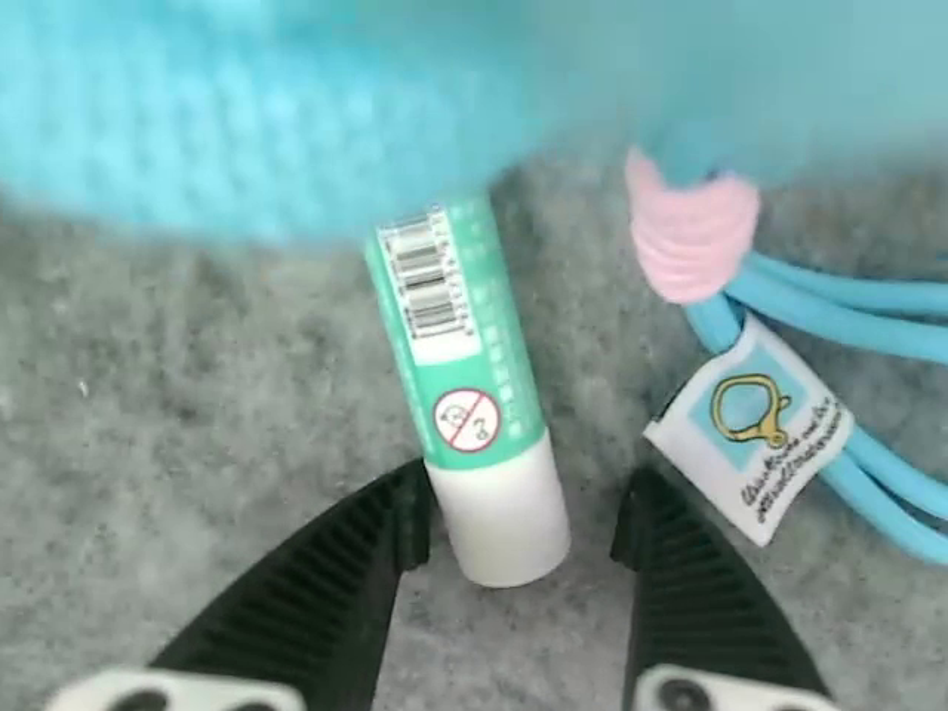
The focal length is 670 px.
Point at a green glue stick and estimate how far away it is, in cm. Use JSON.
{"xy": [436, 262], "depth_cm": 10.0}
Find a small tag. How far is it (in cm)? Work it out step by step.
Pixel: (751, 428)
Opposite edges: (702, 490), (811, 371)
Size in pixels = √((811 − 702)² + (490 − 371)²) = 161 px
Physical size ≈ 2.8 cm
Distance = focal length × physical size ÷ size in pixels = 670 × 2.8 ÷ 161 = 11.7 cm
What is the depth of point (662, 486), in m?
0.118
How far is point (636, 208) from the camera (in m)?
0.105
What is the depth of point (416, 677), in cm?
13.4
